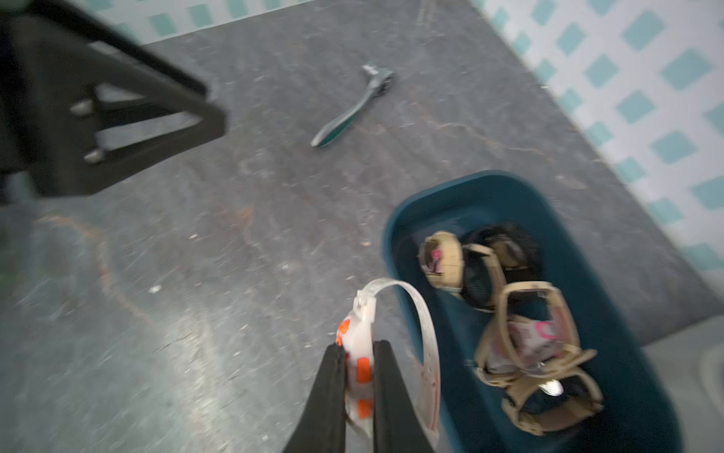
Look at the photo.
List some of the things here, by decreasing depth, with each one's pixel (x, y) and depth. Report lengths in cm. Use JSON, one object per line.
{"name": "beige strap loop", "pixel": [490, 260], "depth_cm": 25.4}
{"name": "beige strap loop", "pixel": [485, 345], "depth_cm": 24.0}
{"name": "beige strap loop", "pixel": [448, 275], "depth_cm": 22.6}
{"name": "beige strap loop", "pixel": [575, 409], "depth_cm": 22.1}
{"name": "dark teal plastic bin", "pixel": [637, 416], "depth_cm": 20.2}
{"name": "beige strap loop", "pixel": [571, 355], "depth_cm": 19.6}

